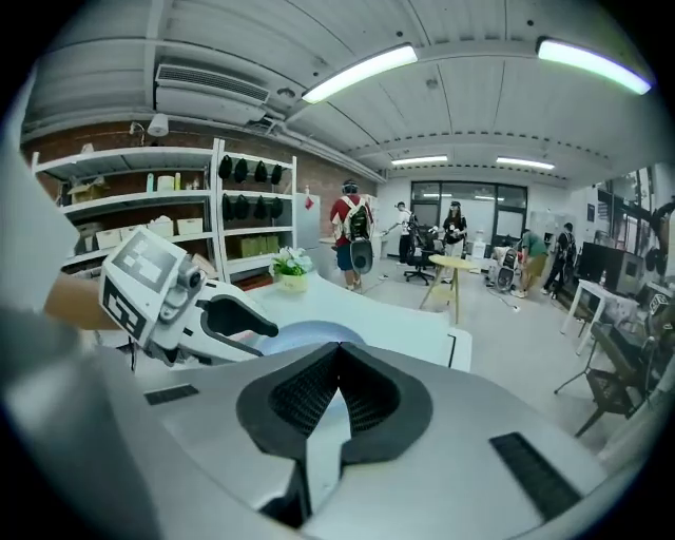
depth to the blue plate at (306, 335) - 41 centimeters
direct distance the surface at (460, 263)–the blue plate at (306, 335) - 196 centimeters
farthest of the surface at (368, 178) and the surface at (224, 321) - The surface at (368, 178)
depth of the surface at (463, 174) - 344 centimeters
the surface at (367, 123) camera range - 233 centimeters
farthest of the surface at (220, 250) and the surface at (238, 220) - The surface at (238, 220)
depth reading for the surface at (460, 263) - 163 centimeters
